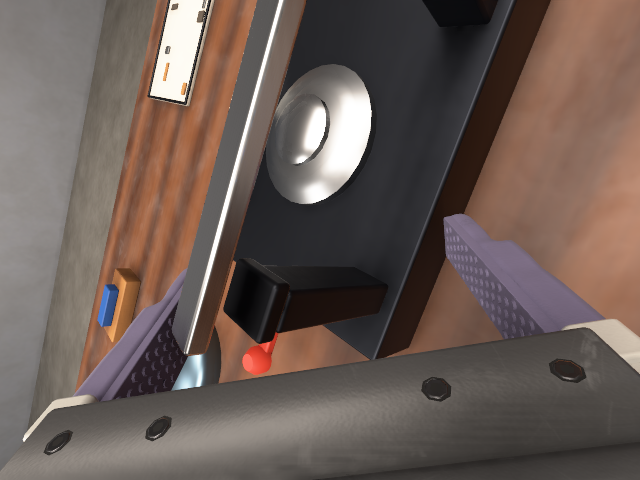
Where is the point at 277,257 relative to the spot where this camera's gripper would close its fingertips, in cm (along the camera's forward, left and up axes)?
(8.1, 3.2, -0.3)

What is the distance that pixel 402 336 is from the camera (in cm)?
19.5

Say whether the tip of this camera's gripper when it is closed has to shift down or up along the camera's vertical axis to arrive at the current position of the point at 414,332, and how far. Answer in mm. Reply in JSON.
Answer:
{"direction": "down", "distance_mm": 49}

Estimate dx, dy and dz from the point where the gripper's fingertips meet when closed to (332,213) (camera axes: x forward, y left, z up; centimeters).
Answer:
(5.2, -0.6, 2.6)

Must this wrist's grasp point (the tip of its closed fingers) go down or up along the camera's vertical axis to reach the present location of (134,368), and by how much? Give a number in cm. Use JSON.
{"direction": "down", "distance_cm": 2.9}

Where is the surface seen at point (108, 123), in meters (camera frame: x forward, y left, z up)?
(3.296, 2.132, 1.174)

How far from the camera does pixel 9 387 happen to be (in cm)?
431.3

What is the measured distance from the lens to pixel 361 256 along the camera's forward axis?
18.8 centimetres

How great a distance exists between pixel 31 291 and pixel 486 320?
544.2cm

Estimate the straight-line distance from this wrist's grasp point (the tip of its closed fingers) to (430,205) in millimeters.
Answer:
61

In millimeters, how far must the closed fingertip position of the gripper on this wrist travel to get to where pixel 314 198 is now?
64

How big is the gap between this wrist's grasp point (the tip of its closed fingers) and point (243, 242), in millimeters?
125

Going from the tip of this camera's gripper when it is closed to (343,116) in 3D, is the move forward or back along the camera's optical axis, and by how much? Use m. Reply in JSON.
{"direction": "forward", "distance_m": 0.034}

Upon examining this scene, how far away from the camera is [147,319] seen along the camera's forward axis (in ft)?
0.39

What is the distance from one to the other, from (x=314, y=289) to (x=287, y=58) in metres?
0.08

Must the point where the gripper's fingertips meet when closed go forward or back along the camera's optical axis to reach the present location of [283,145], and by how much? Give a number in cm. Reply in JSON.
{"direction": "forward", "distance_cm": 5.3}

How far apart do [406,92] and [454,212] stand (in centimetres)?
7.1

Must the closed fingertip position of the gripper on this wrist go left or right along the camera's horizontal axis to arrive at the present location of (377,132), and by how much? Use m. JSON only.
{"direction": "right", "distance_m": 0.032}

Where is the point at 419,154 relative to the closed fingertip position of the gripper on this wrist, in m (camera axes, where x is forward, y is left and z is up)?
(0.017, -0.050, 0.054)

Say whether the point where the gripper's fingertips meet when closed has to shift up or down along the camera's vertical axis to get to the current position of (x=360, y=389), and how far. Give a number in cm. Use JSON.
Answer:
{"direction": "down", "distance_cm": 1.7}
